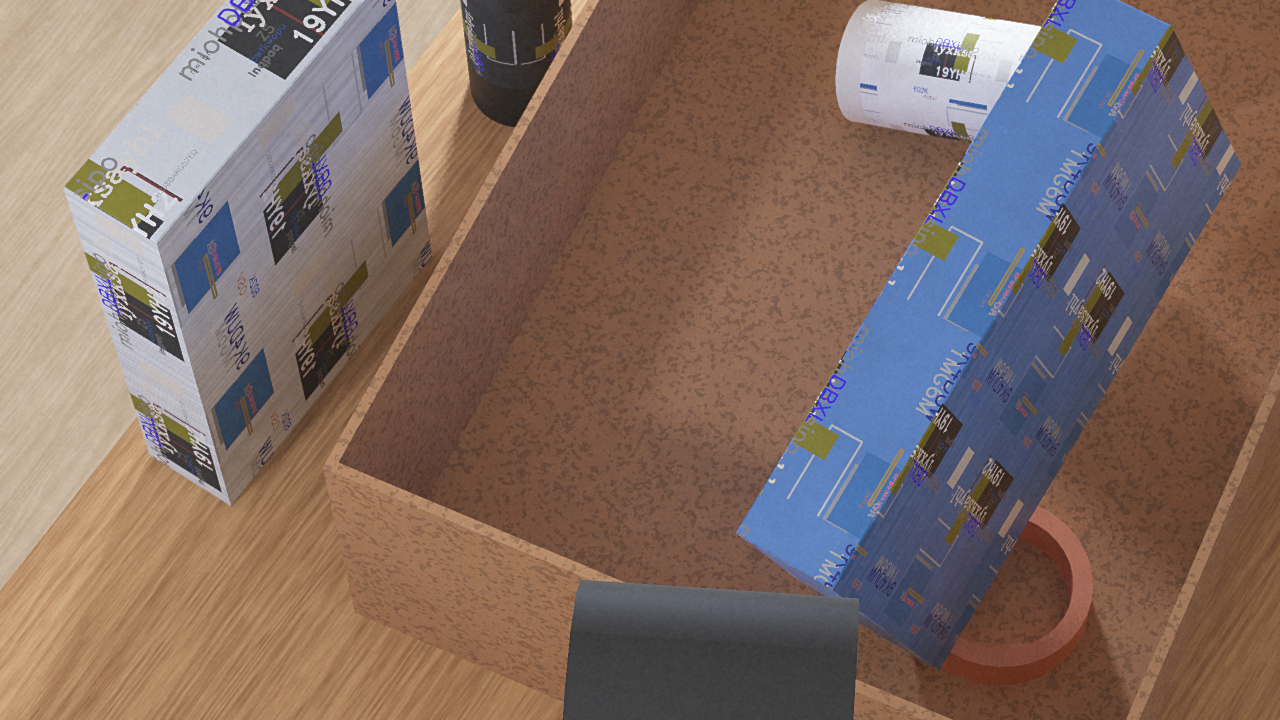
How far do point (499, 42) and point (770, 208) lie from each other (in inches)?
6.99

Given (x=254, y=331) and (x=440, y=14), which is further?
(x=440, y=14)

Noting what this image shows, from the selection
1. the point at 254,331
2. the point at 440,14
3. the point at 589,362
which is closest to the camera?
the point at 254,331

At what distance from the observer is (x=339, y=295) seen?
178.4 cm

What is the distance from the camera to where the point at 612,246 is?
187.1 centimetres

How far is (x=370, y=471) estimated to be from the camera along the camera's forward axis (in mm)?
1682

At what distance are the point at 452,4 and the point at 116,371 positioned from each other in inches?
17.53

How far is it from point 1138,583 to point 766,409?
0.218 m

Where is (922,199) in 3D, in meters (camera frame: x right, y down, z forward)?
(0.156, -0.089, 1.882)

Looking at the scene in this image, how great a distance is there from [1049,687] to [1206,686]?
81mm

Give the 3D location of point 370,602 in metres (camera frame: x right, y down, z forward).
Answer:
(-0.139, 0.125, 1.750)

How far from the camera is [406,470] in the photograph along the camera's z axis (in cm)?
174.2

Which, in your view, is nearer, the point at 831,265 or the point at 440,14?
the point at 831,265

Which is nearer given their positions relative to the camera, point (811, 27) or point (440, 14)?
point (811, 27)

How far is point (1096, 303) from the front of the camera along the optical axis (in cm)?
165.9

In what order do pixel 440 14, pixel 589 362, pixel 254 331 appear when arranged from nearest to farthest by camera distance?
pixel 254 331 → pixel 589 362 → pixel 440 14

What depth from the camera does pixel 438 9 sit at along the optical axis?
9.653 feet

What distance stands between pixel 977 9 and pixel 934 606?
42.2 cm

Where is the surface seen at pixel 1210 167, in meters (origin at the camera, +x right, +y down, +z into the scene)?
(0.286, -0.097, 1.705)

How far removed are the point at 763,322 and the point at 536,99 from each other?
207 mm

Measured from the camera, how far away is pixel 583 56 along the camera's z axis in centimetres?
176.0

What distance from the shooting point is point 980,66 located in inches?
71.33

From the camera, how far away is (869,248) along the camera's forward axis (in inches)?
73.54
